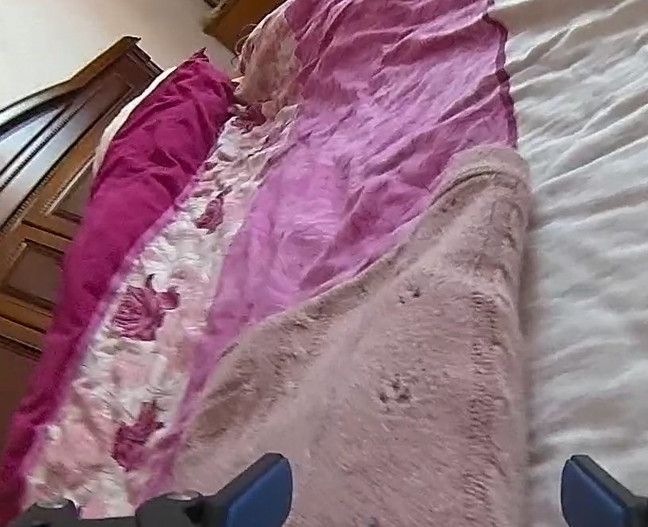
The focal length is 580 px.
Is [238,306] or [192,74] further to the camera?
[192,74]

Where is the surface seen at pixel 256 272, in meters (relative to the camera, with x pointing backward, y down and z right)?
(-0.607, 0.008, -0.070)

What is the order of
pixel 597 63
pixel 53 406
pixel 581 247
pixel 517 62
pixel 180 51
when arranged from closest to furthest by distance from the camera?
pixel 581 247
pixel 597 63
pixel 517 62
pixel 53 406
pixel 180 51

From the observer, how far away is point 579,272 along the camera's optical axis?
0.243 metres

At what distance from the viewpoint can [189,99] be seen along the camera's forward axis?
4.112 feet

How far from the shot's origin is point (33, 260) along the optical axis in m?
1.231

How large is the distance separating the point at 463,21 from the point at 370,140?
170 mm

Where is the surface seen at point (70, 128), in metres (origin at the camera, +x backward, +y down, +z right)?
(-1.613, -0.407, -0.761)

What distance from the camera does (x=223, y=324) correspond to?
0.605m

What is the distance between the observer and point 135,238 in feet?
3.138

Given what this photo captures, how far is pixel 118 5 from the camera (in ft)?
6.932

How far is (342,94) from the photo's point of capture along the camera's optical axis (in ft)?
2.560

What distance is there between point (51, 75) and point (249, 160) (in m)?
1.131

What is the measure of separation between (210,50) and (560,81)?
2.232 m

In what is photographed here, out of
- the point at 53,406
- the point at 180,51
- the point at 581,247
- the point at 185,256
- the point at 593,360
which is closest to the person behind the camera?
the point at 593,360

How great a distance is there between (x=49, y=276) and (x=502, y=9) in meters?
1.083

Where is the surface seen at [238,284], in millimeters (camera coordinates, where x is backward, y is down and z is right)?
(-637, 22, -93)

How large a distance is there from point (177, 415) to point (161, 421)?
0.036m

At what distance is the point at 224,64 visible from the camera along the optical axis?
2358 millimetres

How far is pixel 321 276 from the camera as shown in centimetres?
47.0

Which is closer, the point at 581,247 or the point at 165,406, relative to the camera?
the point at 581,247

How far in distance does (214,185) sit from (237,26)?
1606mm

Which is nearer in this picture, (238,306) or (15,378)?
(238,306)
